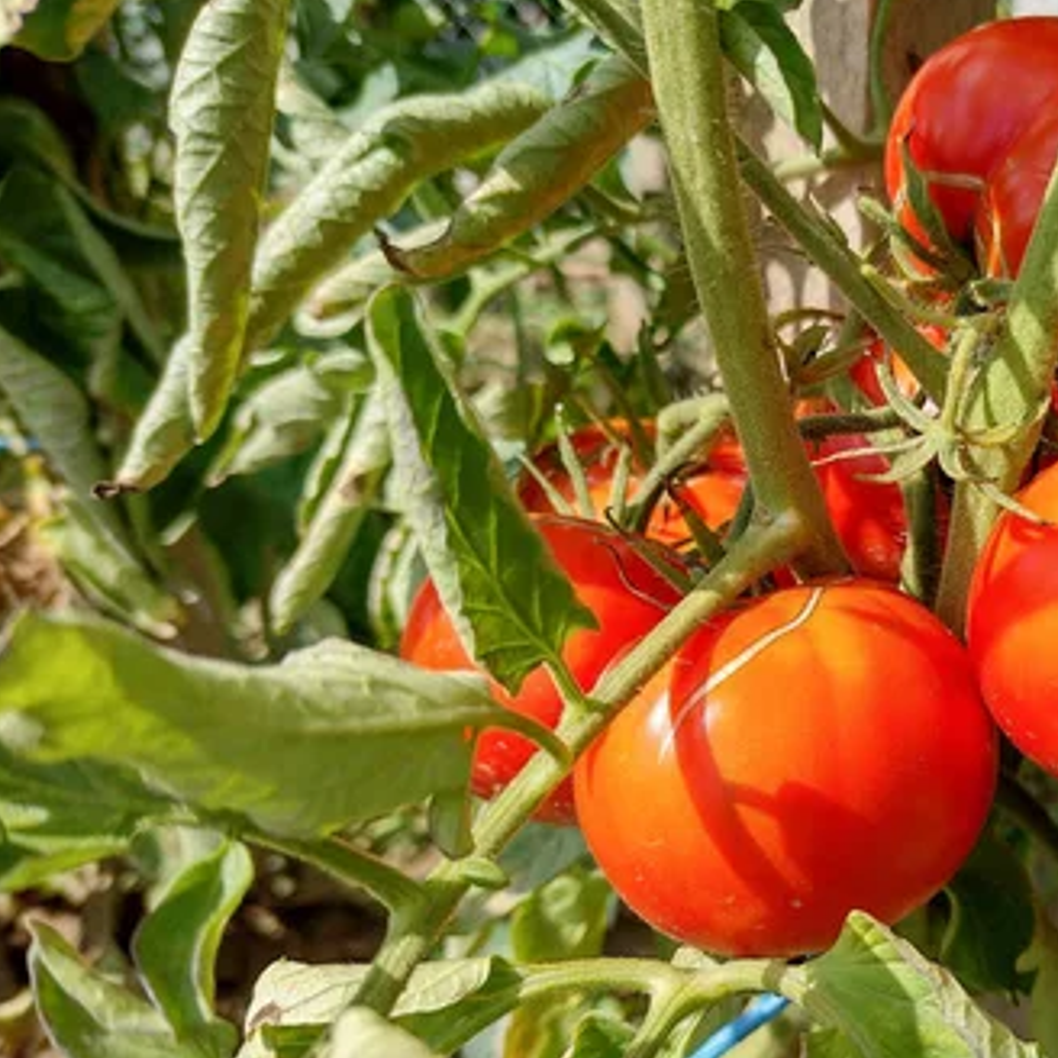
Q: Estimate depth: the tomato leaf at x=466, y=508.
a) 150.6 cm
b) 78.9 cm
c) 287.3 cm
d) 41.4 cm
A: d
